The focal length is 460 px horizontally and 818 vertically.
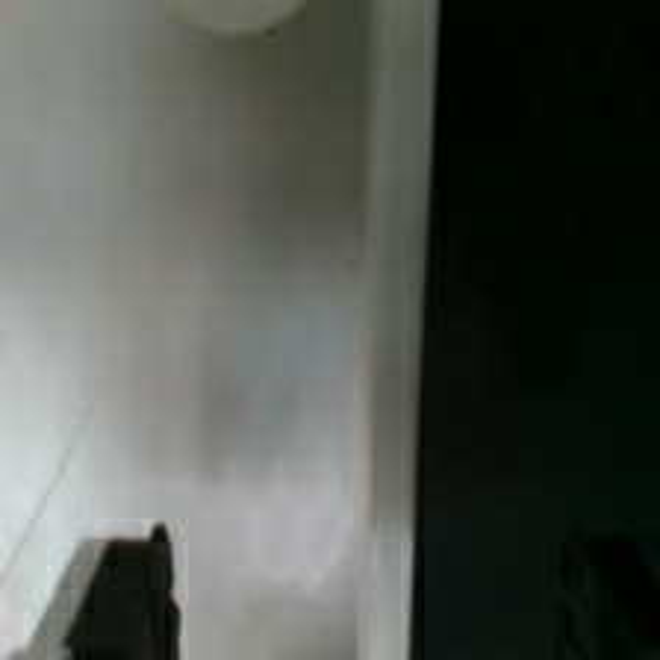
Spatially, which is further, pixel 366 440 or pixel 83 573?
pixel 366 440

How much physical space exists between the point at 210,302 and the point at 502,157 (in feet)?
0.192

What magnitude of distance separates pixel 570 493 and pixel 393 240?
0.052 m

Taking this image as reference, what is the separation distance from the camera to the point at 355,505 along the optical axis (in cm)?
10.2

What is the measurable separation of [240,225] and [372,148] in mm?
27

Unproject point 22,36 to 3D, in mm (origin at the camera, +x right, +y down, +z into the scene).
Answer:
(-55, -29, 82)

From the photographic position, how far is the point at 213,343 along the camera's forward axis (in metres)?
0.094

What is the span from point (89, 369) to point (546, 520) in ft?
0.325

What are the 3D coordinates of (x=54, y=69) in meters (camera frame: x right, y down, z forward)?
(-0.050, -0.026, 0.084)

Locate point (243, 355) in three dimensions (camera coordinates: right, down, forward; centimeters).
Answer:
(-1.9, 0.3, 9.5)

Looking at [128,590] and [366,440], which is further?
[366,440]

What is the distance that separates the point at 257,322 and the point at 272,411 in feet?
0.037

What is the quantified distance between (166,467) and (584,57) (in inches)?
3.69

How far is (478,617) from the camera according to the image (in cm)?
10.8

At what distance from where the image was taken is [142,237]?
90mm

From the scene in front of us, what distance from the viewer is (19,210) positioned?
8.8 cm

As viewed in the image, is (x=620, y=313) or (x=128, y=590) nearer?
(x=128, y=590)

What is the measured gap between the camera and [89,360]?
0.094 metres

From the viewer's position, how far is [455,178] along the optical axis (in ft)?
0.268

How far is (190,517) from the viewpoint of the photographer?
0.332 feet

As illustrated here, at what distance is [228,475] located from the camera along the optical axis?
0.100 m
